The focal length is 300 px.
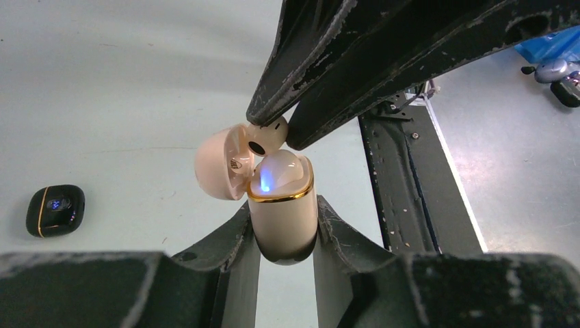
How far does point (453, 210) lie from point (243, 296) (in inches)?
14.53

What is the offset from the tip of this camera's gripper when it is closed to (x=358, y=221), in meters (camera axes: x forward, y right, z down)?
(0.203, 0.081, 0.050)

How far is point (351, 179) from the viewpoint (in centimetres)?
38.5

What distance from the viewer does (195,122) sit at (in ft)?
1.295

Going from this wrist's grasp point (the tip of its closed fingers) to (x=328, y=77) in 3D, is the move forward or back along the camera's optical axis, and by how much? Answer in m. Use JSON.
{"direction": "back", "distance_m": 0.045}

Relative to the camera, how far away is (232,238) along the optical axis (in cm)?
8.9

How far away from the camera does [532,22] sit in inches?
2.90

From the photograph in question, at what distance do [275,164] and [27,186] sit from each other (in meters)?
0.352

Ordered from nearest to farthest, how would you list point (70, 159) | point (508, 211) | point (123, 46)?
point (70, 159) → point (508, 211) → point (123, 46)

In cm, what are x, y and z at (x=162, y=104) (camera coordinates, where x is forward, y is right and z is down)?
(40.4, -17.9, -8.3)

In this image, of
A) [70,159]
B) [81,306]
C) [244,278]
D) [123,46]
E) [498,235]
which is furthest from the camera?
[123,46]

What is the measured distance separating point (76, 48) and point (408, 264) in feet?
1.822

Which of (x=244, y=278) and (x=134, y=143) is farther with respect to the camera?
(x=134, y=143)

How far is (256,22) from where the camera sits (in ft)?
1.801

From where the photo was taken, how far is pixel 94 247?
288 mm

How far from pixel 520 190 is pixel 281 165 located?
18.29 inches

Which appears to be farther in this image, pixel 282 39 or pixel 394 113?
pixel 394 113

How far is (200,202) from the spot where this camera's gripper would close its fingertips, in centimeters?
21.2

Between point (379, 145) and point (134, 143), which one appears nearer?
point (134, 143)

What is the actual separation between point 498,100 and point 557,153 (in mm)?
127

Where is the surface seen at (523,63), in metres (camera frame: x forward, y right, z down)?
(0.622, 0.494, -0.215)

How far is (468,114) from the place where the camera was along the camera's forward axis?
0.497m

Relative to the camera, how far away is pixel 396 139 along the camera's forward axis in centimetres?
43.5

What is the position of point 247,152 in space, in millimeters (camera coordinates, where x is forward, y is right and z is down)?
(108, -17, -5)

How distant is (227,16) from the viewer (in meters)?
0.545

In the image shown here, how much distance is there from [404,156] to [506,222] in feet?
0.507

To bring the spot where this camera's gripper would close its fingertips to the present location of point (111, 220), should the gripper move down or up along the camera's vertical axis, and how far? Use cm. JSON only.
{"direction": "down", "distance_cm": 4.0}
